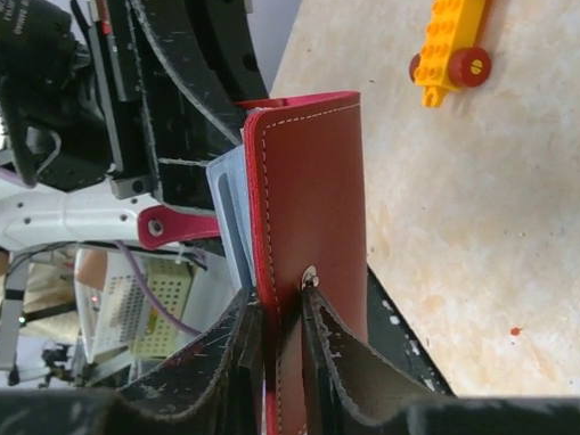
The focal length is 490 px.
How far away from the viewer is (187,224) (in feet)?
0.797

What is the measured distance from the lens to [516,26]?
1.073 ft

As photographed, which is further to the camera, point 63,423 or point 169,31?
point 169,31

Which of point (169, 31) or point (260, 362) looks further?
point (169, 31)

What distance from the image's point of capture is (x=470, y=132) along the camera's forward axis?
0.353 m

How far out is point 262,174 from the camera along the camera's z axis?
11.9cm

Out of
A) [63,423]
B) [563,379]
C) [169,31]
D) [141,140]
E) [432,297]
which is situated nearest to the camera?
[63,423]

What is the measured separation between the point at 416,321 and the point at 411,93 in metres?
0.191

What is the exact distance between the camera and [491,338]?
0.309 meters

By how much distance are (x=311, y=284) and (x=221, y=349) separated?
5.4 centimetres

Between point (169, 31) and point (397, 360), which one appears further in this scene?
point (397, 360)

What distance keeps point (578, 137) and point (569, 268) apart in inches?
2.91

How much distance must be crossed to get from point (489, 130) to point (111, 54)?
0.246m

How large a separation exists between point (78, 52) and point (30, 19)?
28mm

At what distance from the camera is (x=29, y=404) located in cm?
3.3

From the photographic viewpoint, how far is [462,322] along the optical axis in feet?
1.093

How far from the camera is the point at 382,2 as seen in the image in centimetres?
48.7

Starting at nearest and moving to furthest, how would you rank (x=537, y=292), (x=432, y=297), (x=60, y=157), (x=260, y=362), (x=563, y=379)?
1. (x=260, y=362)
2. (x=563, y=379)
3. (x=537, y=292)
4. (x=60, y=157)
5. (x=432, y=297)

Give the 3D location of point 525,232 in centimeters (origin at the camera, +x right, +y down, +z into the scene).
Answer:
(14.4, 0.9, 29.7)

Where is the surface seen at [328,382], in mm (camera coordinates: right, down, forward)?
(6, 27, 79)

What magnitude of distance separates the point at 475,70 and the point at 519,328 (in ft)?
0.574

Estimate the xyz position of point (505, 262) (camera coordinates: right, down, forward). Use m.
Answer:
(0.136, 0.028, 0.308)

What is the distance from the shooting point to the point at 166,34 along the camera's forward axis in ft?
0.669
